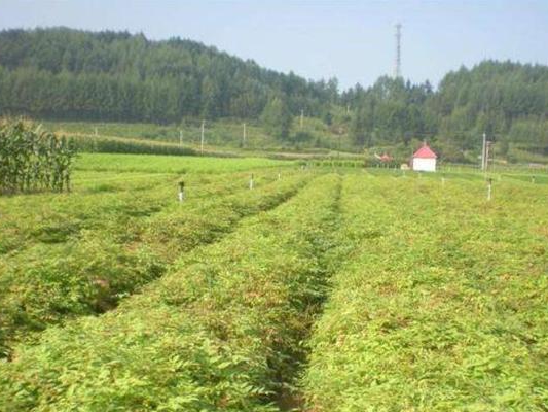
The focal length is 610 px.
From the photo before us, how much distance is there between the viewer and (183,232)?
1694 cm

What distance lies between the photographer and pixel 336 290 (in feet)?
38.6

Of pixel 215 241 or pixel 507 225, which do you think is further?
pixel 507 225

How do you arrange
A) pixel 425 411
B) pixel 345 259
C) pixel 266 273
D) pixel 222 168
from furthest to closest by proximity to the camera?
pixel 222 168 > pixel 345 259 > pixel 266 273 > pixel 425 411

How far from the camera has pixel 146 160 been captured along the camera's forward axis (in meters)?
59.3

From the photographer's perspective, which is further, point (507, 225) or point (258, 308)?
point (507, 225)

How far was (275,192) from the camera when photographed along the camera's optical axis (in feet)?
103

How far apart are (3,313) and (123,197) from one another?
16.4 meters

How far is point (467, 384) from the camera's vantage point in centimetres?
681

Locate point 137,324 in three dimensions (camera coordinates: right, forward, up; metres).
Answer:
(-1.74, 7.86, -1.51)

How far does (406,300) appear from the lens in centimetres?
993

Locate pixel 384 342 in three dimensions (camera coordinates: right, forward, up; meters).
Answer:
(1.49, 8.23, -1.85)

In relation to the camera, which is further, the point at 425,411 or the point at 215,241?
the point at 215,241

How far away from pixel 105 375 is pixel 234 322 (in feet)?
9.37

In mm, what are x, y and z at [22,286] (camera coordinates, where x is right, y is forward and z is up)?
(-4158, 10271, -1334)

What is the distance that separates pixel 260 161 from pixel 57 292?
64211 millimetres

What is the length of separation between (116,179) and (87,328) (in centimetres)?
3401

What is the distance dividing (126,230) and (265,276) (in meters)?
6.96

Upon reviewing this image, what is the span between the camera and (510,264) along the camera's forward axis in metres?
13.4

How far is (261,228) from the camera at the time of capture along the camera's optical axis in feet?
58.7

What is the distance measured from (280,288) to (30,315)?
407 centimetres

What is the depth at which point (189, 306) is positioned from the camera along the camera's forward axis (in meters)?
9.77

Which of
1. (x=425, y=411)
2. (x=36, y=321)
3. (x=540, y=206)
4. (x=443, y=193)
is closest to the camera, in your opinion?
(x=425, y=411)
